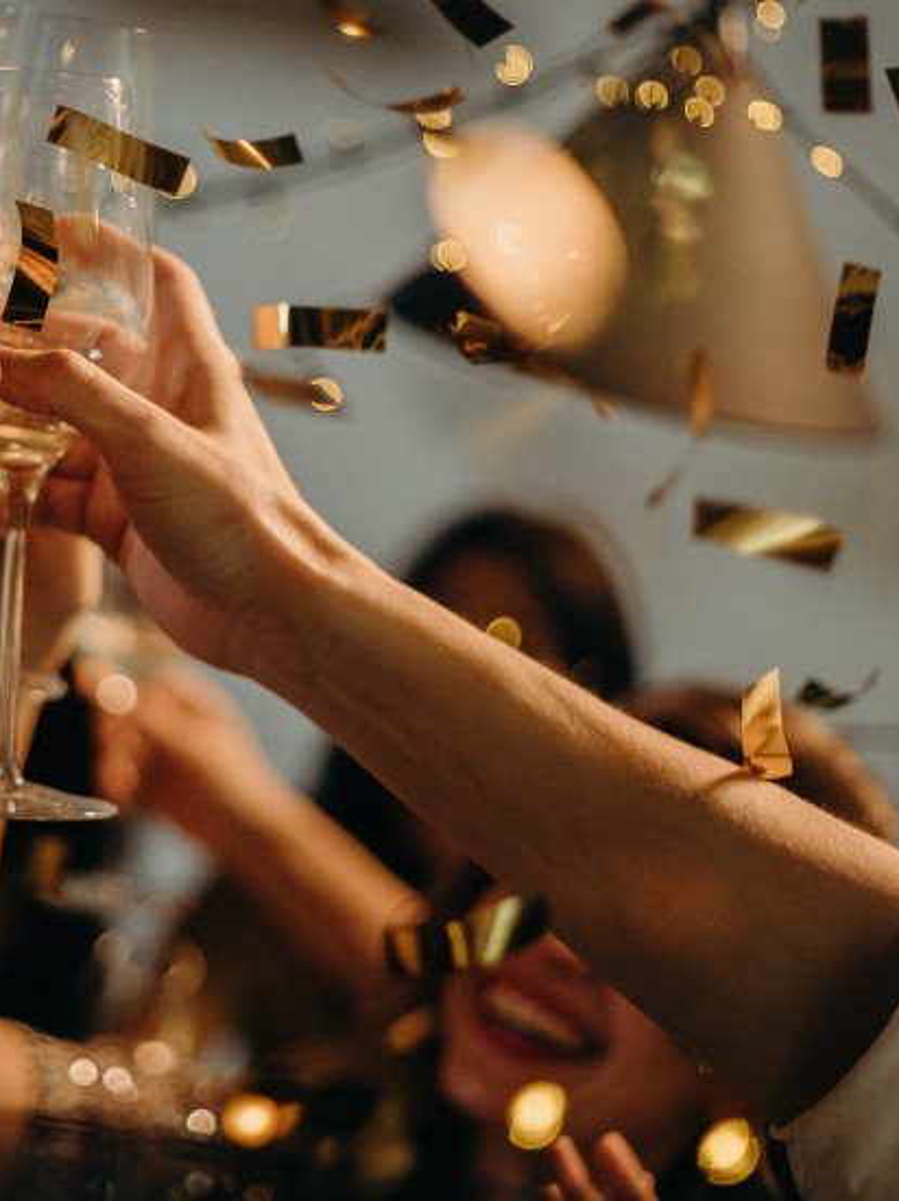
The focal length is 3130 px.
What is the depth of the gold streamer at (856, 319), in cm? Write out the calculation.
Edges: (862, 264), (842, 374)
True size ≈ 3.6 cm
Size in pixels = √((862 - 842)² + (374 - 264)²) = 112 px
Depth = focal length · true size / size in pixels = 3130 · 3.6 / 112 = 100.6 cm
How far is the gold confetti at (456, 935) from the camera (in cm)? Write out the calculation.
Edges: (386, 963), (549, 917)
True size ≈ 6.8 cm
Size in pixels = √((549 - 386)² + (963 - 917)²) = 169 px
Depth = focal length · true size / size in pixels = 3130 · 6.8 / 169 = 125.9 cm
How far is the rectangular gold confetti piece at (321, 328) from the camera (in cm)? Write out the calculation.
Edges: (253, 326), (388, 329)
True size ≈ 4.3 cm
Size in pixels = √((388 - 253)² + (329 - 326)²) = 135 px
Depth = focal length · true size / size in pixels = 3130 · 4.3 / 135 = 99.7 cm
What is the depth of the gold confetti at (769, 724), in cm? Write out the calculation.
Edges: (760, 675), (774, 781)
True size ≈ 3.3 cm
Size in pixels = √((774 - 760)² + (781 - 675)²) = 107 px
Depth = focal length · true size / size in pixels = 3130 · 3.3 / 107 = 96.5 cm
